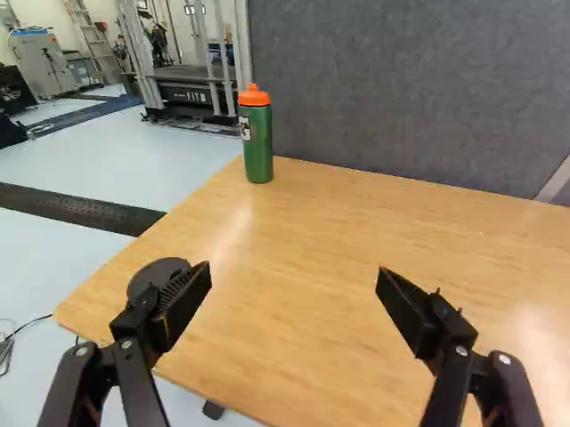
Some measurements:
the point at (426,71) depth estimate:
48.2 centimeters.
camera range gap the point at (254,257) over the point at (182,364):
12.9 centimeters.
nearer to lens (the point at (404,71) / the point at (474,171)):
The point at (404,71).
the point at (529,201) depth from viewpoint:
54.9 centimeters.
